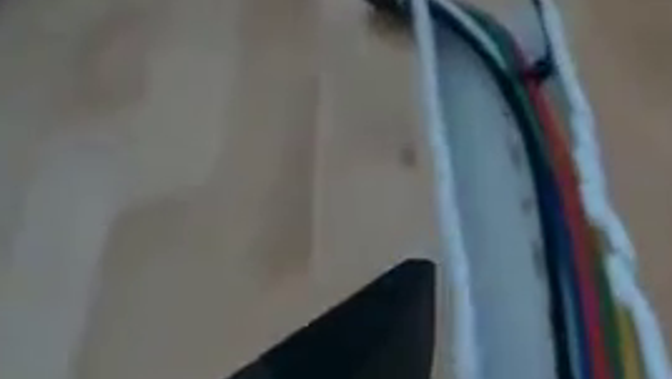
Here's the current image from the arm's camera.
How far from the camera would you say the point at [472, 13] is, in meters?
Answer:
Maybe 0.38 m.
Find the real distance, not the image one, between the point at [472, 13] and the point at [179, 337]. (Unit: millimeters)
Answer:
Close to 191 mm.
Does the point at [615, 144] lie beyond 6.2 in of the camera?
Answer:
yep
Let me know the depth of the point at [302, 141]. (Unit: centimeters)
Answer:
The point at [302, 141] sits about 37 cm away.
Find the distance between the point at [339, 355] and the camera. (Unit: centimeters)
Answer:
Around 8 cm.
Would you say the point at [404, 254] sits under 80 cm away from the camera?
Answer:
yep
